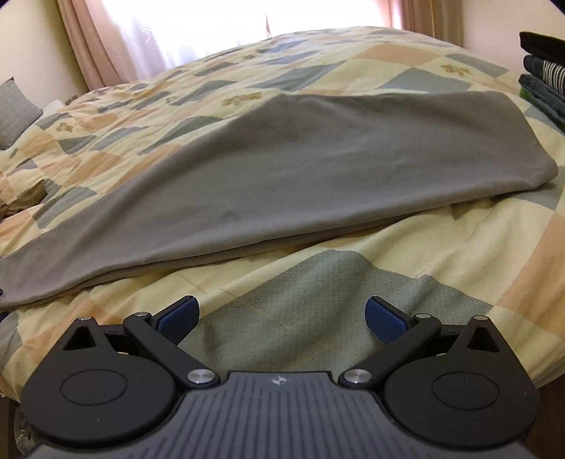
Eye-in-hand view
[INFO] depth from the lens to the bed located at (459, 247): 6 inches
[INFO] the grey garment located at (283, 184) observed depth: 9 inches
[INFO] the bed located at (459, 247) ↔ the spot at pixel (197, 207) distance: 9 inches
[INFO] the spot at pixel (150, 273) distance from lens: 8 inches
